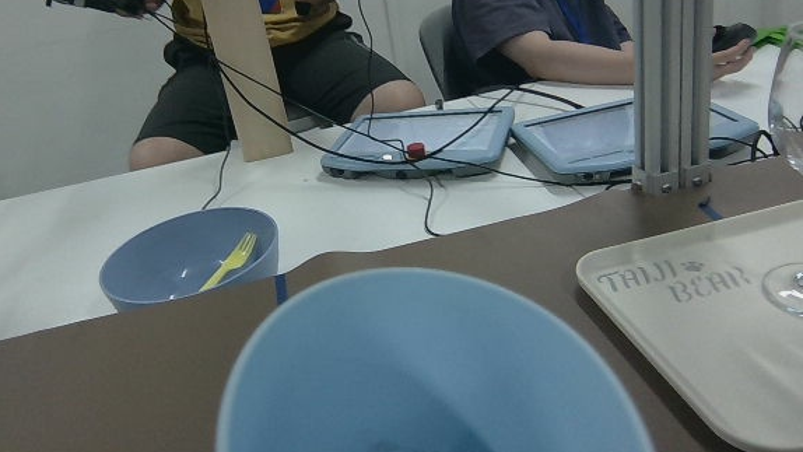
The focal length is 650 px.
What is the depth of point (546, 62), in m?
1.290
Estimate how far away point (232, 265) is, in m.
0.761
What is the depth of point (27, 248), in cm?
101.9
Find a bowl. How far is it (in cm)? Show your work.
Location: (164, 265)
Opposite edges: (100, 275), (278, 233)
Apparent size = √((278 - 100)² + (275 - 233)²) = 183 px
Physical size ≈ 19.4 cm
Depth = focal length × physical size / apparent size = 650 × 19.4 / 183 = 68.9 cm
